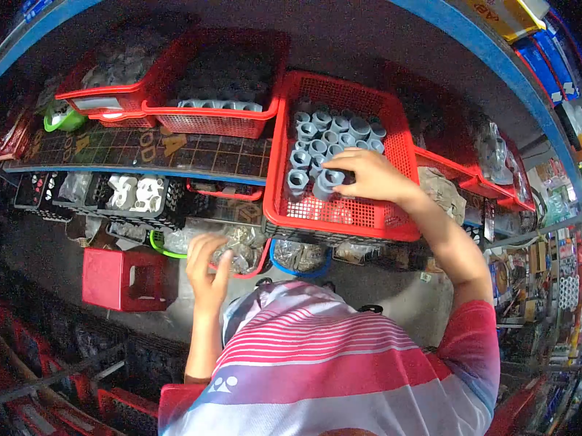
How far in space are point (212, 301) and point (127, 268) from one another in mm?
827

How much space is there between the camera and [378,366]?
0.176 m

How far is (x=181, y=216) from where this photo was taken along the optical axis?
769 mm

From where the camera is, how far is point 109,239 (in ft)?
3.523

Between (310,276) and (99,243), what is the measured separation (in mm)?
1317

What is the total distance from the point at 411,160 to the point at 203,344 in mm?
497

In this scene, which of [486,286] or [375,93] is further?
[375,93]

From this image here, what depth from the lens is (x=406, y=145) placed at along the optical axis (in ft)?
1.312

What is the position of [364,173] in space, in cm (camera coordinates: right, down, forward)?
(10.2, -6.3, 29.8)

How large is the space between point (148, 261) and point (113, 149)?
2.570 ft

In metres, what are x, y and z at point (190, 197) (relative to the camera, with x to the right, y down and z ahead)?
(-0.383, -0.081, 0.795)

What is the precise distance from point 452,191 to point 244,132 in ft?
1.749

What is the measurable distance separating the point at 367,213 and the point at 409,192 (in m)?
0.177

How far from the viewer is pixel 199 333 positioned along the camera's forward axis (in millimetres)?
291

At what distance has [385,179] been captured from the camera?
288 mm

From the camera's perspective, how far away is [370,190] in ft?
0.990

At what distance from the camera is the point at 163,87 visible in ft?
1.260

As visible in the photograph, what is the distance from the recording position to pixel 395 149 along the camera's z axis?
0.425 m

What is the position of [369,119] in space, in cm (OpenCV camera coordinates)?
(17.1, -21.8, 43.6)
